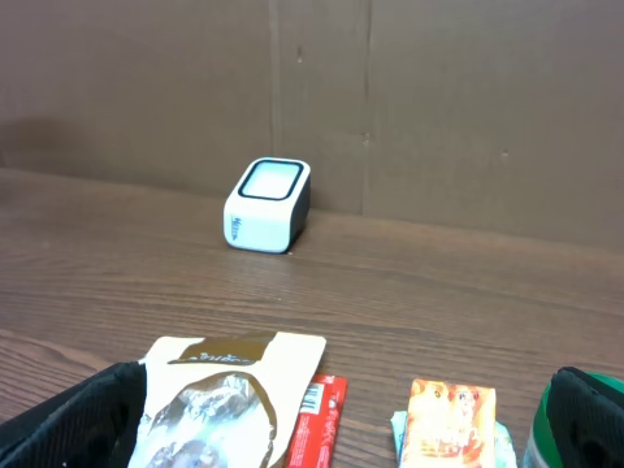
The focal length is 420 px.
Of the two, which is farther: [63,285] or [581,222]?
[581,222]

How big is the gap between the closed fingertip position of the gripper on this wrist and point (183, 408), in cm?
23.3

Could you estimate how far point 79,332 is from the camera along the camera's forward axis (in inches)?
16.15

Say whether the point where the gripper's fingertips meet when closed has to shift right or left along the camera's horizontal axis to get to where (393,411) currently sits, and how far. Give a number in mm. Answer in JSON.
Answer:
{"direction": "right", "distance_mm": 53}

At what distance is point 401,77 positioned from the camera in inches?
21.75

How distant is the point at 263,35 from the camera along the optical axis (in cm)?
60.2

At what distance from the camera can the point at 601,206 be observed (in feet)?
1.704

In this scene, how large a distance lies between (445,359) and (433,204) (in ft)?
0.965

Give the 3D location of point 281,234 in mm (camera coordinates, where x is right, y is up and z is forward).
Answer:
(-36, -1, 529)

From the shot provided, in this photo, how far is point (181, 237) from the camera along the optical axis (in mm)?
590

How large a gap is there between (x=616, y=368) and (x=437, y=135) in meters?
0.348

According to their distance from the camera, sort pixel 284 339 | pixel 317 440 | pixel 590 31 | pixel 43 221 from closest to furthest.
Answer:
pixel 317 440
pixel 284 339
pixel 590 31
pixel 43 221

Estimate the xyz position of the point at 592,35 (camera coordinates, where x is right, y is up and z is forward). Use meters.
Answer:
(0.323, 0.229, 0.454)

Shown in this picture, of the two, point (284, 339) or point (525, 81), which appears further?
point (525, 81)

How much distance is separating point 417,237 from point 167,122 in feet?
1.495

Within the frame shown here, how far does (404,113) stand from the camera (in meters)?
0.569

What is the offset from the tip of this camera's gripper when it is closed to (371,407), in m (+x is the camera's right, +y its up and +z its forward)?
(0.037, -0.097, 0.222)

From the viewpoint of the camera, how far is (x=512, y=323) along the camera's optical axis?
402mm

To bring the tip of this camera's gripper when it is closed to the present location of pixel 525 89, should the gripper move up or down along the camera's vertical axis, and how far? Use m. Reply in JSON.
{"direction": "up", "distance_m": 0.215}

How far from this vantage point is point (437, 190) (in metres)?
0.594

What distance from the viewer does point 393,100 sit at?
1.865 ft

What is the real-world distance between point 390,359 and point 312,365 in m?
0.076

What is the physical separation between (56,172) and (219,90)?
0.424 metres

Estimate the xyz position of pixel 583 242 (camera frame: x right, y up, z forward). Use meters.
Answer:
(0.372, -0.012, 0.545)

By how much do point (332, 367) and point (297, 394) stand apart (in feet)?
0.194

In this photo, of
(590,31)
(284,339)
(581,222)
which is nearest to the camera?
(284,339)

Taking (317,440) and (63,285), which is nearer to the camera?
(317,440)
